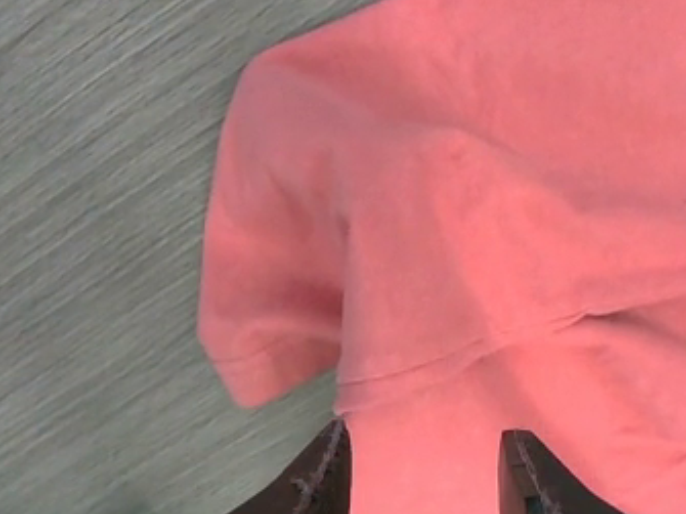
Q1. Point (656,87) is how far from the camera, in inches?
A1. 11.3 inches

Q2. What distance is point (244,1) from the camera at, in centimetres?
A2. 30.6 centimetres

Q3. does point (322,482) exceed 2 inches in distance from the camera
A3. yes

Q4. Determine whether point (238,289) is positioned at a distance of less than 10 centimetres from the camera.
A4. no

